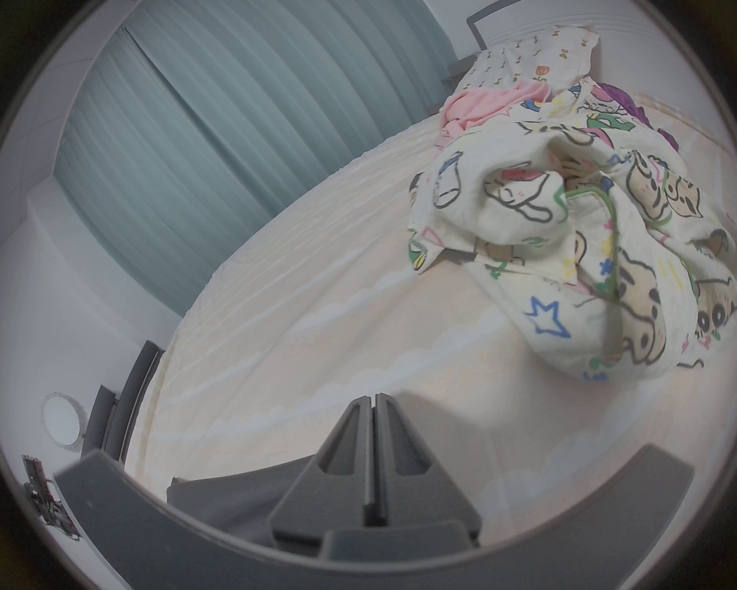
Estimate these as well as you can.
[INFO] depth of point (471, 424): 7.4 cm
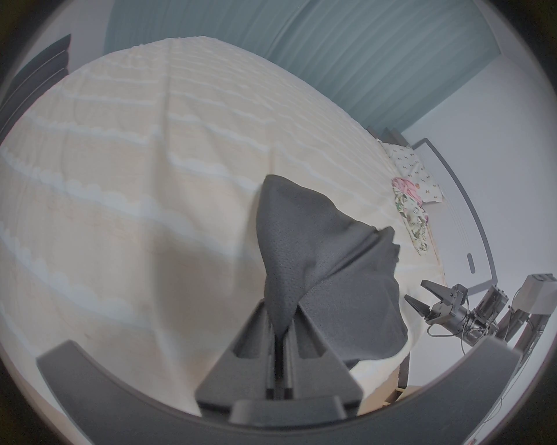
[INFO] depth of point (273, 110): 28.2 cm
